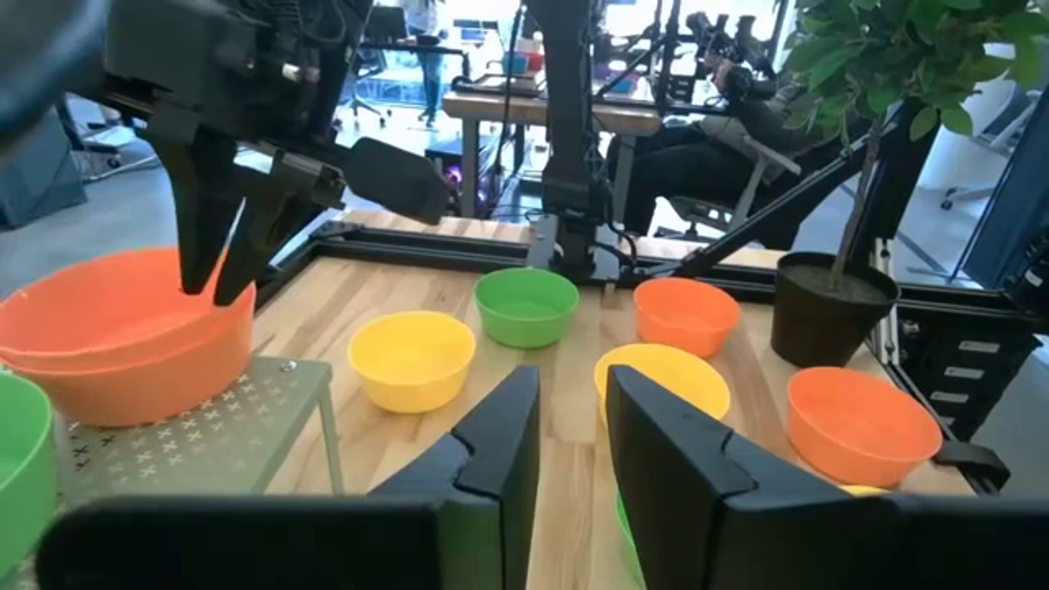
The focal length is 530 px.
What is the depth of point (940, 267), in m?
3.027
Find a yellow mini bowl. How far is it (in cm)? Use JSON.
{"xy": [413, 346], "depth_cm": 55.3}
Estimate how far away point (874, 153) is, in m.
0.546
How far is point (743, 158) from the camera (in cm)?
235.2
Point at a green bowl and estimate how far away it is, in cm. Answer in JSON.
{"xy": [526, 297], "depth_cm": 65.7}
